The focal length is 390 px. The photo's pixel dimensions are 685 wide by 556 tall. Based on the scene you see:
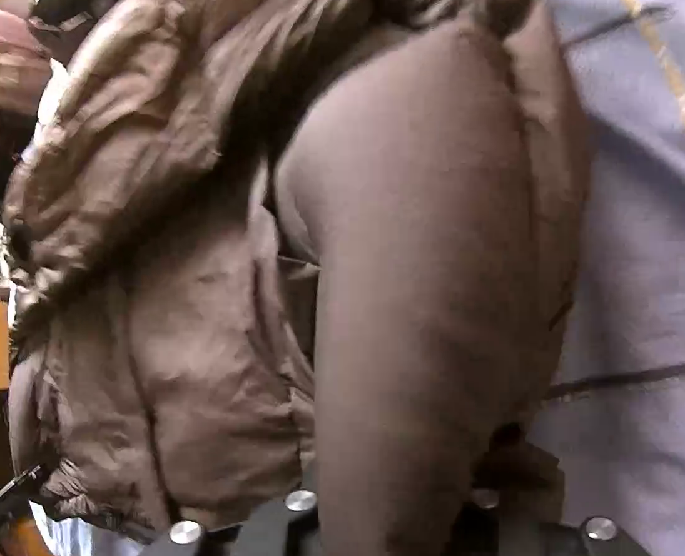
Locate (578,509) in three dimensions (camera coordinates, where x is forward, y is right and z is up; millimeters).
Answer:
(109, 91, -88)

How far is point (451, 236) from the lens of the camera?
6.1 cm

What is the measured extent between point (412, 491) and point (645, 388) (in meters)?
0.099

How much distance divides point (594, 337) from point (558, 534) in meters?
0.072

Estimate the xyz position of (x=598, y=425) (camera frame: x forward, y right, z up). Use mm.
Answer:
(108, 91, -51)

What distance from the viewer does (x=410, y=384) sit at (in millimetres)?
60

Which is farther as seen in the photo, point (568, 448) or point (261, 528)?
point (568, 448)

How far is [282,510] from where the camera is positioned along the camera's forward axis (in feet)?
0.248

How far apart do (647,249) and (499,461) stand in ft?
0.281

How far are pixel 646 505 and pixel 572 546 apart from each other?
8.3 cm

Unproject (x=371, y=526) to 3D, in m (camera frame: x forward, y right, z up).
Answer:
(0.059, 0.004, -0.045)

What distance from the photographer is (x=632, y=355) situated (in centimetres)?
9.9

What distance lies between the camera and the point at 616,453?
10.4 cm

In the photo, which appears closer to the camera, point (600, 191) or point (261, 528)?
point (261, 528)

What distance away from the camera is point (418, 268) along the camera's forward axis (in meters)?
0.062

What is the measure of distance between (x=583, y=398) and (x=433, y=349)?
0.304 ft

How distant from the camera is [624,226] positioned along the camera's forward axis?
0.103 meters

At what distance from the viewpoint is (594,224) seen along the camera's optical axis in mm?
108

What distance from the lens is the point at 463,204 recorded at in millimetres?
62

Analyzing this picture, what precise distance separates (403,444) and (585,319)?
0.089 metres

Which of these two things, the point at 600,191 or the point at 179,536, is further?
the point at 600,191
